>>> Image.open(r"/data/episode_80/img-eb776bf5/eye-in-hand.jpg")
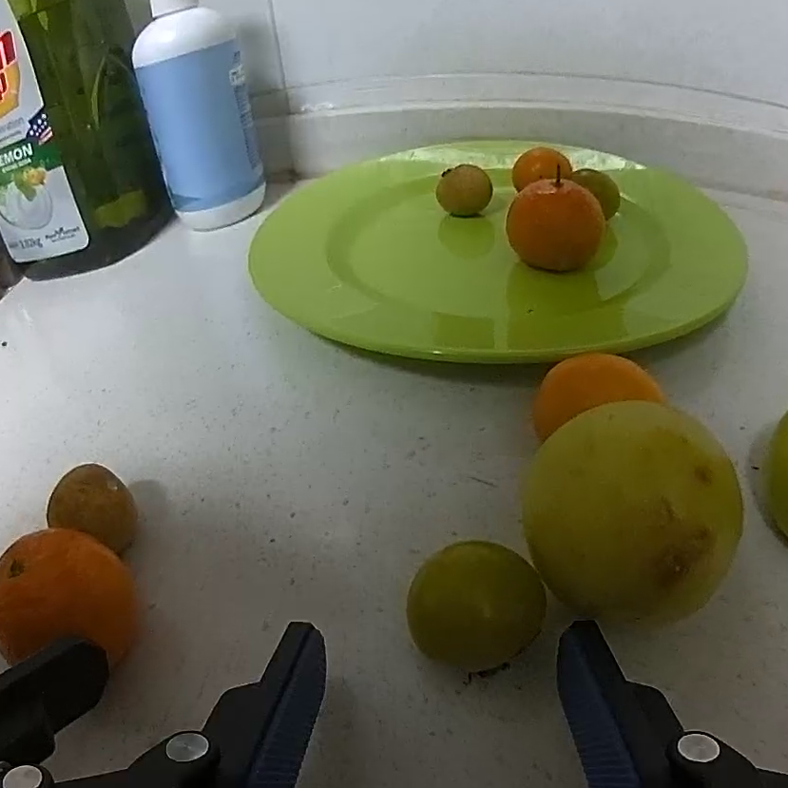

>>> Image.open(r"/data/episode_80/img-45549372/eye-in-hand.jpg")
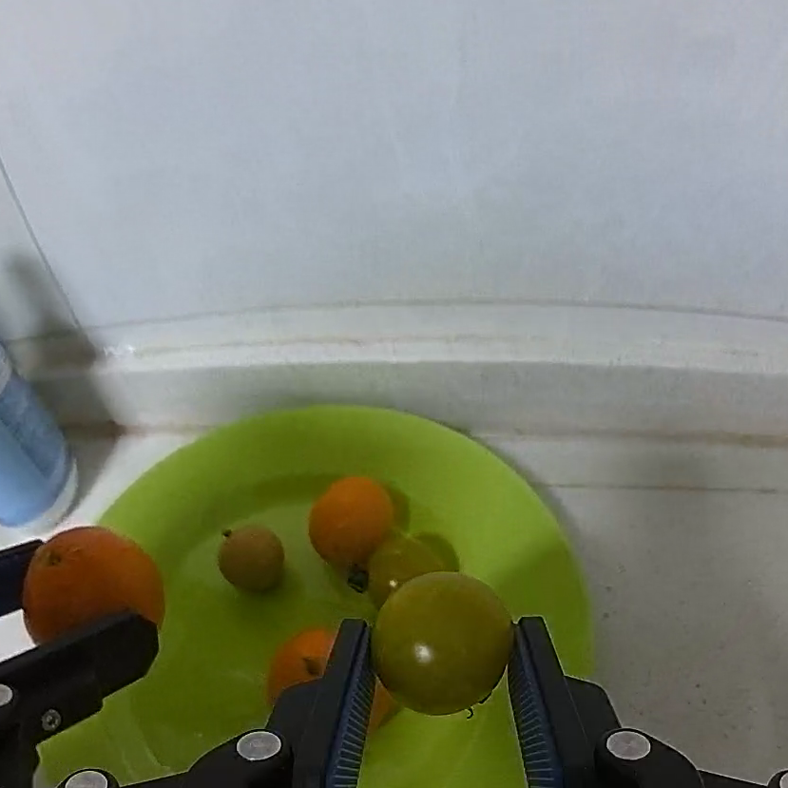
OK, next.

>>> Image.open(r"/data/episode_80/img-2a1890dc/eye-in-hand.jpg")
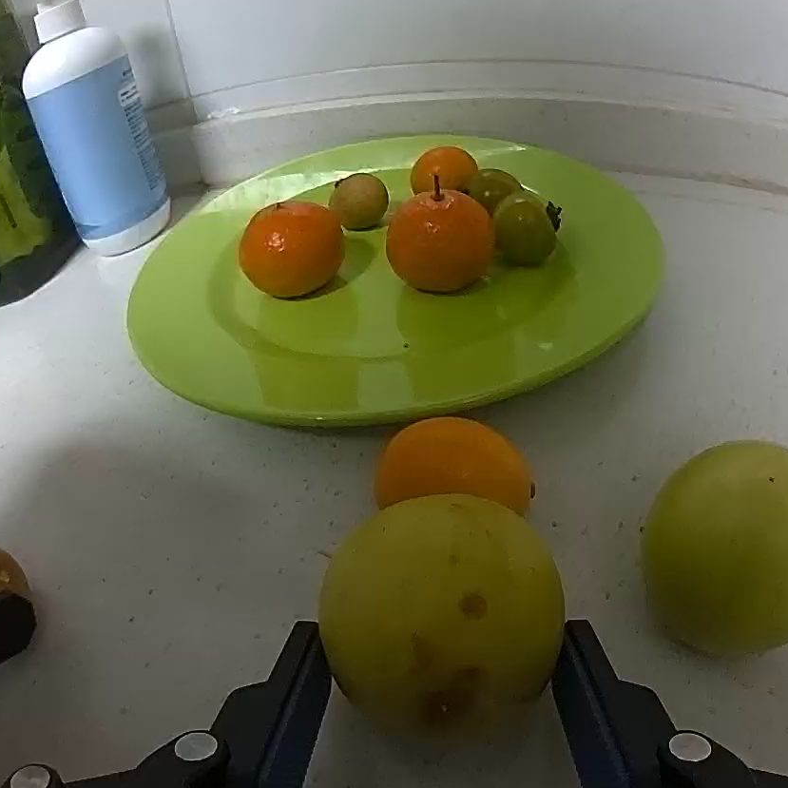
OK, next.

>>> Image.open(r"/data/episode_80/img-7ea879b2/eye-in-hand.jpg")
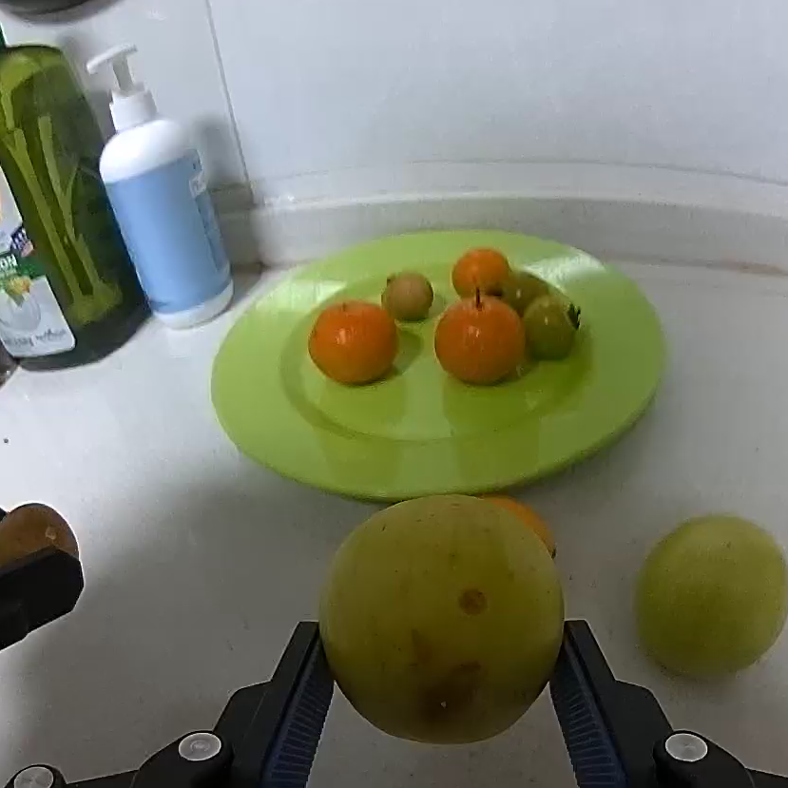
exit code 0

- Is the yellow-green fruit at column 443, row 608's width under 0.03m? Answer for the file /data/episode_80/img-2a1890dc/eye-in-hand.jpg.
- no
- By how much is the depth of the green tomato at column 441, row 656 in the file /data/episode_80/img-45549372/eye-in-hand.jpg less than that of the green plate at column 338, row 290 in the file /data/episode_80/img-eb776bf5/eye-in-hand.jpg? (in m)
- 0.113m
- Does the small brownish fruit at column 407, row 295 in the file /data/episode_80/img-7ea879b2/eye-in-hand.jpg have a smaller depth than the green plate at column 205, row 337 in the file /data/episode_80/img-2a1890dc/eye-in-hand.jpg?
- no
